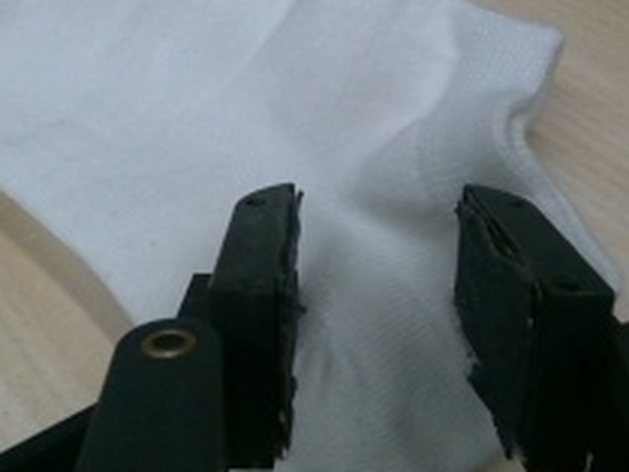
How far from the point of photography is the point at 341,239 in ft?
0.327

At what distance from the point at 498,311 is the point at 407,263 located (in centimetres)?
2.1

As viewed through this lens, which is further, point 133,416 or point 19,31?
point 19,31

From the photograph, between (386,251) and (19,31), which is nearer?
(386,251)

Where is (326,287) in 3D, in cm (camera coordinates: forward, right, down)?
(9.7, 0.2, 0.7)

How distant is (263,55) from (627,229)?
0.075 metres

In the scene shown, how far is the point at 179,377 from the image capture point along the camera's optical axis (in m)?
0.063

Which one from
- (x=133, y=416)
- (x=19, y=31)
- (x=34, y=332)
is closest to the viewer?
(x=133, y=416)

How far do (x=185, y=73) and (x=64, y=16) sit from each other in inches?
1.41

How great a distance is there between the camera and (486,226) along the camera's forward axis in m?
0.084

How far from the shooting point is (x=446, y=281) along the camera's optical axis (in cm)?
9.5

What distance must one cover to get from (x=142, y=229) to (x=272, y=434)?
0.049 m

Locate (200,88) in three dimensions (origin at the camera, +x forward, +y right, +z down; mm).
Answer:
(126, -22, -29)

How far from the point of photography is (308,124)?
4.48 inches

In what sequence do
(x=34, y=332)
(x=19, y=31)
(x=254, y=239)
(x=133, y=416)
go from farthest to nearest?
(x=19, y=31), (x=34, y=332), (x=254, y=239), (x=133, y=416)

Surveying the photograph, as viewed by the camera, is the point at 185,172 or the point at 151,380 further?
the point at 185,172

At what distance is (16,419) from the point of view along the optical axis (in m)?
0.114

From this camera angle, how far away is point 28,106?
0.430ft

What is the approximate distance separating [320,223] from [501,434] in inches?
1.59

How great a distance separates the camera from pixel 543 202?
97mm

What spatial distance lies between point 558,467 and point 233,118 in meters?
0.079

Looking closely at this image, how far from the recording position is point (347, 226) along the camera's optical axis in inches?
3.96

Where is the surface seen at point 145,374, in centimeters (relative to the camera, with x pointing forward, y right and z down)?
(6.3, -1.6, 1.3)
